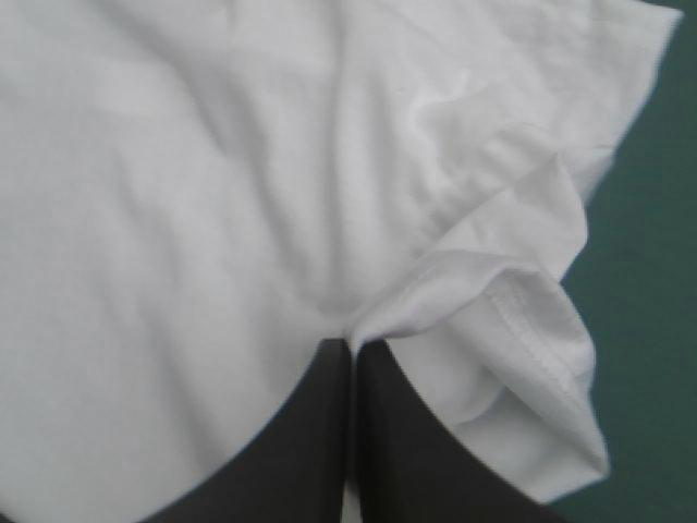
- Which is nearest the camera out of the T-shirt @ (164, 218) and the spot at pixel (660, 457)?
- the spot at pixel (660, 457)
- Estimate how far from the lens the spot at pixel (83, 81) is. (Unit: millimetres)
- about 253 mm
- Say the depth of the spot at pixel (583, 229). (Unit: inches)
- about 7.8 in
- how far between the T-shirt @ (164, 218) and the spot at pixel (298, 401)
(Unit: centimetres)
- about 16.6 cm
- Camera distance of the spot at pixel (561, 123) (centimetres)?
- about 21.3 cm
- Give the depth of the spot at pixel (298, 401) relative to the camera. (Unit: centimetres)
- about 9.0 cm
